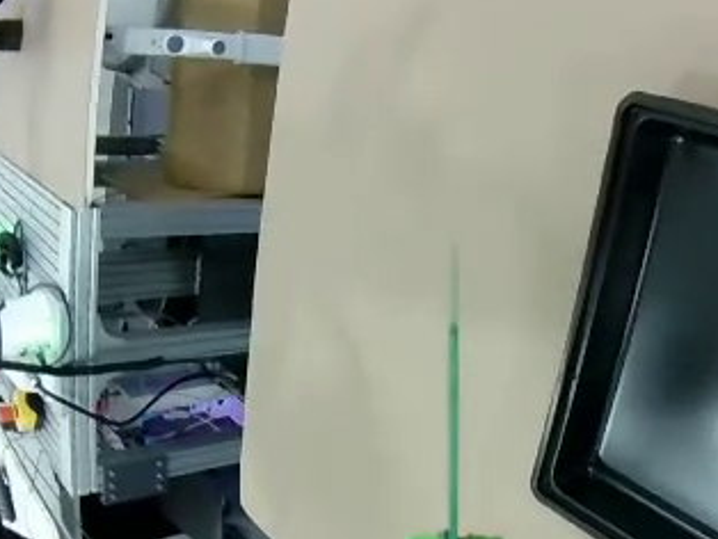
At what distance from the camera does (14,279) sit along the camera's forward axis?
1.749 meters

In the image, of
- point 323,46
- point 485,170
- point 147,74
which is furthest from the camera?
point 147,74

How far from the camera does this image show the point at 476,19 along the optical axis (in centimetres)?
42.1

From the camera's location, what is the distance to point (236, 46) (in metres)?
1.460

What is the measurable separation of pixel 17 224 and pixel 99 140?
64.9cm

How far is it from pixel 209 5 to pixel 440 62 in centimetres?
141.3

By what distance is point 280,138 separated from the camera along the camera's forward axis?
576 millimetres

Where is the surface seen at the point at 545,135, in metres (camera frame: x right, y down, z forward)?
(0.089, -0.066, 0.388)

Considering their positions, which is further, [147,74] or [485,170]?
[147,74]

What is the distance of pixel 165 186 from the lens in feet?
6.040

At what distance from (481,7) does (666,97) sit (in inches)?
5.80

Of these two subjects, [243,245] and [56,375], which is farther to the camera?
[243,245]

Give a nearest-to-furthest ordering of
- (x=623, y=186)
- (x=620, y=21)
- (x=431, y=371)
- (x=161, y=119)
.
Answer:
(x=623, y=186), (x=620, y=21), (x=431, y=371), (x=161, y=119)

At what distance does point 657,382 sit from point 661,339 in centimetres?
2.0

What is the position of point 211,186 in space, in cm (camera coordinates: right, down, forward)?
(-32.1, -18.4, 175.9)

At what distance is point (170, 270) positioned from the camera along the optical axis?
7.245ft

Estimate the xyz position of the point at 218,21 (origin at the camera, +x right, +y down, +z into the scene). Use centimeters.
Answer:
(-30.5, -53.1, 168.6)

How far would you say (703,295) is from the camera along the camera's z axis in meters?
0.321

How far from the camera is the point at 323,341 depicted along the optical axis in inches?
21.48

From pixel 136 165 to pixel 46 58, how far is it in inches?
19.76

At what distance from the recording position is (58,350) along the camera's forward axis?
1488 millimetres

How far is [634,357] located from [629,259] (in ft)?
0.152
